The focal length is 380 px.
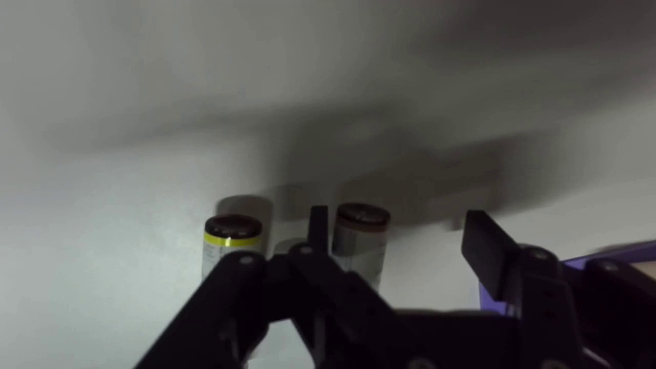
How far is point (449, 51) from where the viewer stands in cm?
16.6

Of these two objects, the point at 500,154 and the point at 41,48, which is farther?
the point at 500,154

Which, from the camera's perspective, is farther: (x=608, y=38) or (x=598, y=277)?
(x=608, y=38)

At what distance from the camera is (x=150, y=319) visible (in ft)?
0.579

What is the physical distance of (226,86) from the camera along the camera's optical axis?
6.21 inches

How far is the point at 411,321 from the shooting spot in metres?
0.088

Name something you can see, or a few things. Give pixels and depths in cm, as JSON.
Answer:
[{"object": "small white-labelled bottle", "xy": [361, 243], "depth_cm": 16.1}]

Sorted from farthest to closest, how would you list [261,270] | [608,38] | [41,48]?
[608,38]
[41,48]
[261,270]

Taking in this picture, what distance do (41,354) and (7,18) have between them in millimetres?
145

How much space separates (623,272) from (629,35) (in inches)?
4.92

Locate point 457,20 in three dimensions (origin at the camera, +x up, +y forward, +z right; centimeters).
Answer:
(7.2, 16.3, 5.5)

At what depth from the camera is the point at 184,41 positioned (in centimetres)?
15.2

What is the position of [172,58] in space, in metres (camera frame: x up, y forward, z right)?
(0.052, 0.153, -0.064)

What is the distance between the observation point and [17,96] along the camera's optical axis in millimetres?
149

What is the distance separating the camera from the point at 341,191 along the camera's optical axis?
0.174 m

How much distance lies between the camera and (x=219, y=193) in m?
0.168

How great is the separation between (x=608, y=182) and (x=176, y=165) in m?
0.209

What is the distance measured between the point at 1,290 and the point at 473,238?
0.205 m
